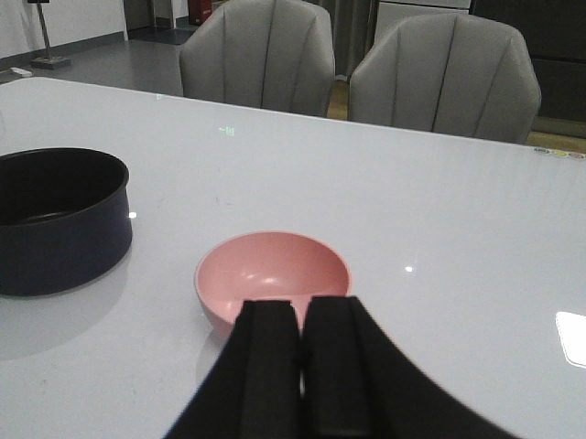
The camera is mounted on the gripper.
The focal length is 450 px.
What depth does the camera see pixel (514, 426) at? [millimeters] 343 mm
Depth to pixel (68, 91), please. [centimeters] 99.0 cm
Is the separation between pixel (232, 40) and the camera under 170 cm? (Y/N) Y
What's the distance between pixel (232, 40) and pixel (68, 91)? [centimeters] 55.3 cm
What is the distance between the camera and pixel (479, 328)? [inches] 16.9 in
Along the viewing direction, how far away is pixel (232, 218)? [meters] 0.576 m
